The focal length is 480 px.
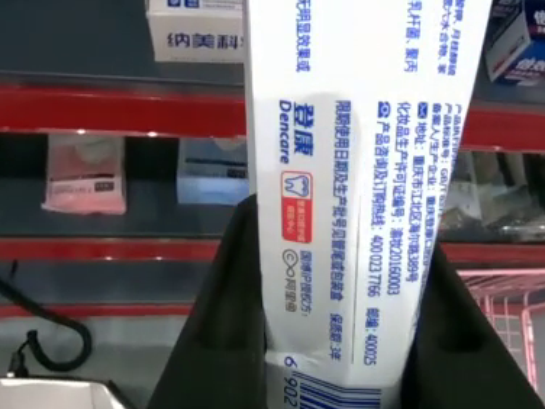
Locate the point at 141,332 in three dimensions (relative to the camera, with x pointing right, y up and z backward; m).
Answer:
(-0.321, -0.317, -1.150)

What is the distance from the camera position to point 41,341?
1.121 m

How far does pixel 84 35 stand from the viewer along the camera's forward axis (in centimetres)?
34.6

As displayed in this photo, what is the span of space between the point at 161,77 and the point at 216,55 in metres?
0.044

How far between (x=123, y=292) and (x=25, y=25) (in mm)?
842

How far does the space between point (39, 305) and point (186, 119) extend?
0.922m

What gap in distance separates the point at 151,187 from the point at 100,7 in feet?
1.378

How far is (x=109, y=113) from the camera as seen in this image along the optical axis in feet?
1.124

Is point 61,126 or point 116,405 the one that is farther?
point 116,405

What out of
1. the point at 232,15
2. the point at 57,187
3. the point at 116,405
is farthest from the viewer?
the point at 116,405

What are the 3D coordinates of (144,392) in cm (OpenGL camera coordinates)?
(-30.5, -44.9, -110.7)

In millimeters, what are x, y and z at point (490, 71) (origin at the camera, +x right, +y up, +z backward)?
(176, 107, -381)

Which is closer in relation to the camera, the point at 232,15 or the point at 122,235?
the point at 232,15

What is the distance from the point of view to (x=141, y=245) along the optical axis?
73.0 centimetres

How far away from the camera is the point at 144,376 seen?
44.15 inches

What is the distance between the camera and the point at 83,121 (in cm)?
34.7

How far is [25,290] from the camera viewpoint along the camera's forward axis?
42.46 inches

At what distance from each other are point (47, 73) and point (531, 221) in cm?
72.7

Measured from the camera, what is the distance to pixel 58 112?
34.1 cm

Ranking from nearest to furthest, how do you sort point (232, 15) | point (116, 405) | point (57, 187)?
point (232, 15)
point (57, 187)
point (116, 405)

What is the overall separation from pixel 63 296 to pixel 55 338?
12.2 cm

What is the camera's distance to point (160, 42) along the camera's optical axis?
31.3 cm

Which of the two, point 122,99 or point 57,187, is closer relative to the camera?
point 122,99
